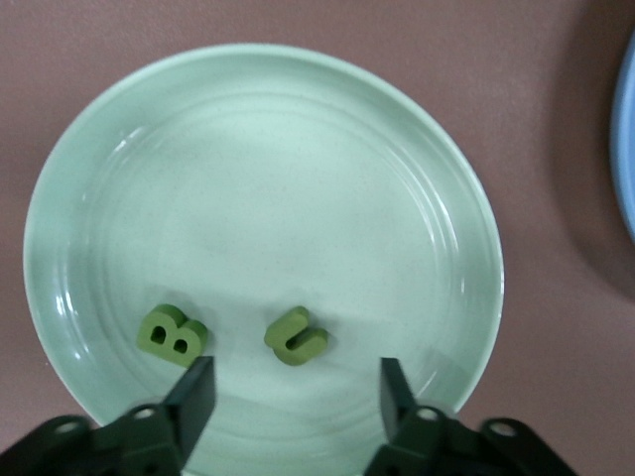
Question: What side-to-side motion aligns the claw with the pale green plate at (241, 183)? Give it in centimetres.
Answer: 2.4cm left

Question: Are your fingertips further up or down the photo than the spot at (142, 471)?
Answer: up

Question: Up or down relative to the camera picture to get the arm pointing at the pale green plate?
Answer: up

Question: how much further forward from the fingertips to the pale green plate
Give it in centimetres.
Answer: 1.1cm

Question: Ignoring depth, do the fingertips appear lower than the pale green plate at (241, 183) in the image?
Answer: yes

